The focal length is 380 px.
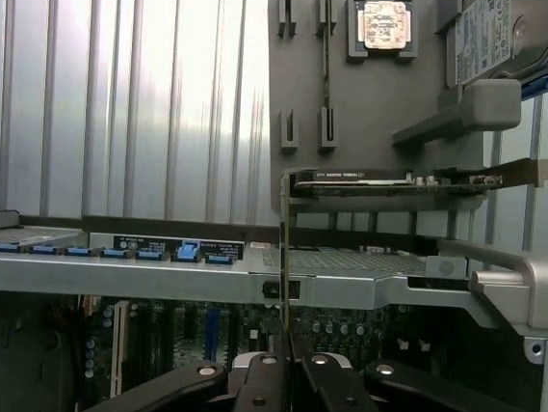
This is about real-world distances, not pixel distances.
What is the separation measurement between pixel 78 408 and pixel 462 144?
0.42 m

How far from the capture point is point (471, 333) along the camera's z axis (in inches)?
11.83

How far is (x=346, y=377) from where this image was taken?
0.10 meters

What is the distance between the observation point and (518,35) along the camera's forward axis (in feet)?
0.86

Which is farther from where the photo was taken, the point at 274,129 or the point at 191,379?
the point at 274,129

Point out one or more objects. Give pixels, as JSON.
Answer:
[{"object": "ram", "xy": [286, 268]}]

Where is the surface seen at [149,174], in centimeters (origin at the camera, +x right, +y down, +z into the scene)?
(-11.9, -3.0, 36.4)

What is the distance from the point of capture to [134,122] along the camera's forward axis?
0.36 m

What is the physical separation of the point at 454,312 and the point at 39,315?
1.103 feet

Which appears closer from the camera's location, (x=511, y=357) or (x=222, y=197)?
(x=511, y=357)

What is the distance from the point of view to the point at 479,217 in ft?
1.26

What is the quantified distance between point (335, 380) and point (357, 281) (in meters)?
0.11

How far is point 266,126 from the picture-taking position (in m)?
0.37

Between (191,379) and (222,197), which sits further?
(222,197)

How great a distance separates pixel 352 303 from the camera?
20.2 cm

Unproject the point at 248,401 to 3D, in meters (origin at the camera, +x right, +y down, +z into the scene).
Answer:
(-0.006, 0.043, 0.083)

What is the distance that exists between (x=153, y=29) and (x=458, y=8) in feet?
0.91

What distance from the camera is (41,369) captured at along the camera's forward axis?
285 mm
